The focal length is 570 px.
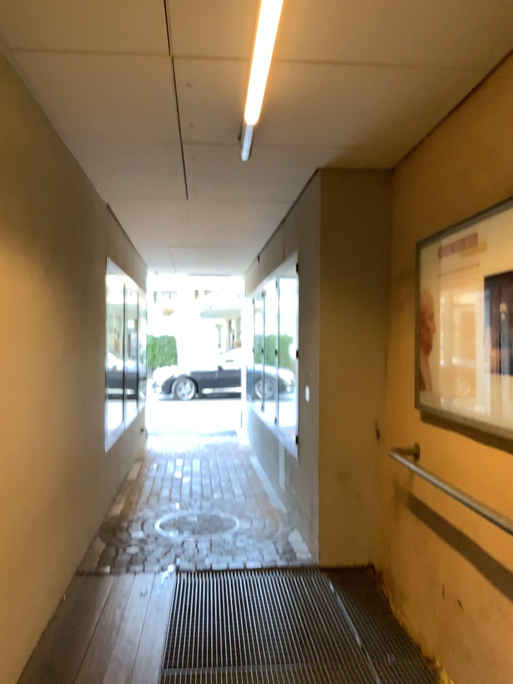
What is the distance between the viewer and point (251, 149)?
10.8ft

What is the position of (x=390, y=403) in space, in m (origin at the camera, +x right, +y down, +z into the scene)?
(0.84, 0.40, 3.64)

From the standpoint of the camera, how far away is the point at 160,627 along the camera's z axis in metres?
2.91

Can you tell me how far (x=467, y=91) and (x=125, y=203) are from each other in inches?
110

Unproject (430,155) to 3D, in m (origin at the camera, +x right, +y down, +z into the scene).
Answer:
(0.93, -1.00, 3.09)

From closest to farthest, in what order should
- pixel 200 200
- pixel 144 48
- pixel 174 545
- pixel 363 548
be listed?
pixel 144 48 < pixel 363 548 < pixel 174 545 < pixel 200 200

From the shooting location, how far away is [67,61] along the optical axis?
230 cm

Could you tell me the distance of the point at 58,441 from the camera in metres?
3.11

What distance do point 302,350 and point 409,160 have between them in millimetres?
1532

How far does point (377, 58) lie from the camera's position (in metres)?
2.25

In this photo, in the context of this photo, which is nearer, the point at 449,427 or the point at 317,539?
the point at 449,427

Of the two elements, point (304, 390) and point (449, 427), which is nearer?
point (449, 427)

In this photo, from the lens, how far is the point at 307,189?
399 cm

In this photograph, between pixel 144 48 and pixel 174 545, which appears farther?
pixel 174 545

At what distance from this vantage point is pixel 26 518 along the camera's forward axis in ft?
8.27

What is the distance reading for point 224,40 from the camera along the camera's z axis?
6.97 ft

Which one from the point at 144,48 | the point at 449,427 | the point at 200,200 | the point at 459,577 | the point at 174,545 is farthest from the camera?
the point at 200,200

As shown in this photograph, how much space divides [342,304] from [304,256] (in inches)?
24.6

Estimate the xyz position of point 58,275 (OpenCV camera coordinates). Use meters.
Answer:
(-1.06, -0.35, 3.06)

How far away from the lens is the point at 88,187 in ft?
12.8

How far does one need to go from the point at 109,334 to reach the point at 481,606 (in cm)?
352

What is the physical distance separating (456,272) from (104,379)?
3012 millimetres

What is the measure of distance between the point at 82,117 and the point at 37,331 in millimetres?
1101
